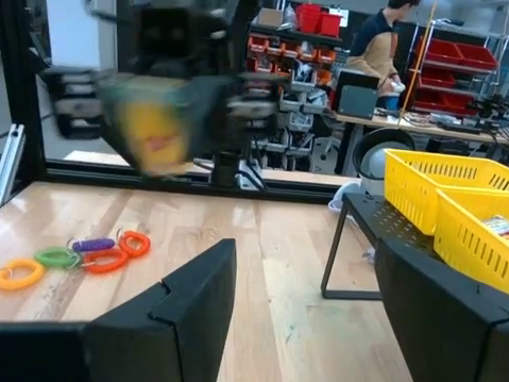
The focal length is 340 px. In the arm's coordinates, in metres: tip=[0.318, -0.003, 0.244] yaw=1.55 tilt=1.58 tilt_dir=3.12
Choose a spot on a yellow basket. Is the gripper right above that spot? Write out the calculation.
Yellow basket: at (422, 179)
Going straight down, the gripper lands: below the image
Error right in the image ≈ 0.138 m
Error up in the image ≈ 0.212 m
Image right, in the arm's axes = (cos(yaw), sin(yaw)) = (cos(1.55), sin(1.55)) = (0.021, 1.000)
Image up, in the arm's axes = (-sin(yaw), cos(yaw)) = (-1.000, 0.021)
Move = error right × image right + error up × image up = 0.138 × (0.021, 1.000) + 0.212 × (-1.000, 0.021) = (-0.209, 0.142) m
Target = tip + move = (0.318, -0.003) + (-0.209, 0.142) = (0.109, 0.139) m
Length of the move = √((-0.209)² + 0.142²) = 0.253 m
Lined up (within 0.02 m)? 0.253 ≥ 0.02, so no
